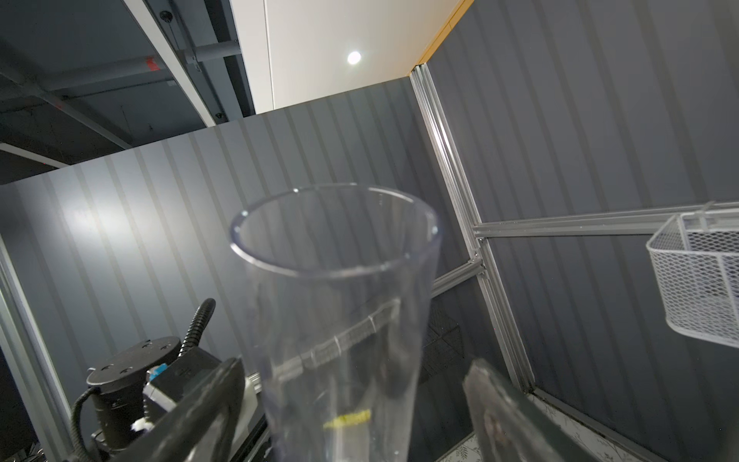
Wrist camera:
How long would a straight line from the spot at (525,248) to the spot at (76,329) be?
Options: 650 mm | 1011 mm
1011 mm

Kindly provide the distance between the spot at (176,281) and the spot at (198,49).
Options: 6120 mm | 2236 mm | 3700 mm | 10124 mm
2236 mm

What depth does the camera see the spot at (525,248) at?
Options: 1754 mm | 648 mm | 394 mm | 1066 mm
648 mm

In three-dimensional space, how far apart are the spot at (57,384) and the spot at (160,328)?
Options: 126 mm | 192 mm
192 mm

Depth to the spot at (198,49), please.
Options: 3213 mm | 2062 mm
2062 mm

